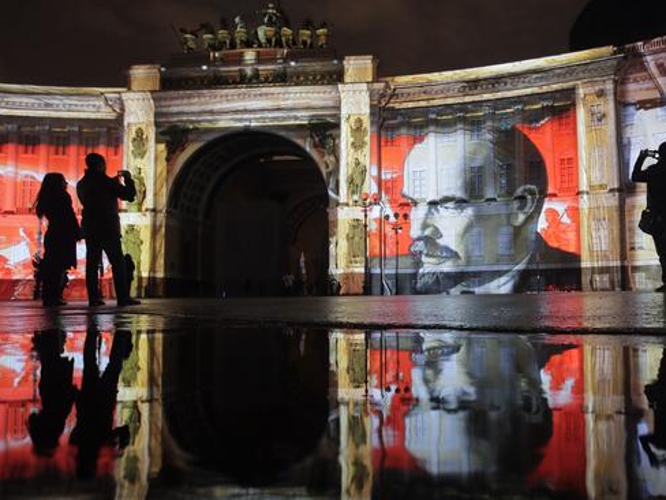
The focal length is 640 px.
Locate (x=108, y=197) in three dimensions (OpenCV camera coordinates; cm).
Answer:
(-247, -58, 722)

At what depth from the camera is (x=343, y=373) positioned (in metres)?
1.52

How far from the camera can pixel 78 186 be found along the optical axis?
7150 mm

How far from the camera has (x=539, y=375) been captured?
138 cm

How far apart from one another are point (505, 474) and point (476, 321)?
3235mm

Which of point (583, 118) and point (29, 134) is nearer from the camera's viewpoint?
point (583, 118)

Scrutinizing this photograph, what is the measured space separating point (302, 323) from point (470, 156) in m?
19.9

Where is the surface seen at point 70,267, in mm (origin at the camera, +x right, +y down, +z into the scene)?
(-3245, 211, 8126)

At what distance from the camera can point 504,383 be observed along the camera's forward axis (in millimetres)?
1245

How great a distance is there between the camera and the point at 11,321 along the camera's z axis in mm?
4662

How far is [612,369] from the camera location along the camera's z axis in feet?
4.67

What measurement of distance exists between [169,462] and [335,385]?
2.15 ft

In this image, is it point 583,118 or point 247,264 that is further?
point 247,264

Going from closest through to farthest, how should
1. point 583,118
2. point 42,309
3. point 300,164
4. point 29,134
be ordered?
point 42,309, point 583,118, point 29,134, point 300,164

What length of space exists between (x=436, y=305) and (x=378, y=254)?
1597 centimetres

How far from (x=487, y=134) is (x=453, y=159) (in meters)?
1.49

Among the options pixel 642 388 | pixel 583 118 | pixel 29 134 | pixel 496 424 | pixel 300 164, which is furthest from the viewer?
pixel 300 164

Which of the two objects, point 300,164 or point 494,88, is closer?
point 494,88

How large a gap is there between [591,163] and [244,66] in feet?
44.5

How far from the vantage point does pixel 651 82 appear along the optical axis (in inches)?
805

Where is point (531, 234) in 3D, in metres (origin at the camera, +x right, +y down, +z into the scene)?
(6.92, -0.55, 21.79)

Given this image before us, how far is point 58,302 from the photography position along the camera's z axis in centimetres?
855

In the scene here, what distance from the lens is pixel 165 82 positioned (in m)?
25.9
